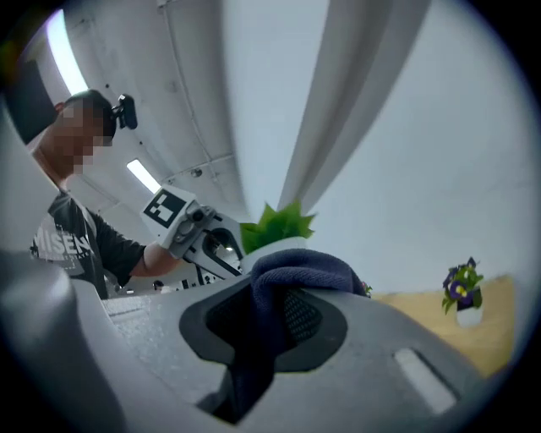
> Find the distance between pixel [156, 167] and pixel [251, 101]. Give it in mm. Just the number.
2164
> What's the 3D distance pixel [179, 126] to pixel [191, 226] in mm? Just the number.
2171
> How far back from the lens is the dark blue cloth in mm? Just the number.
77
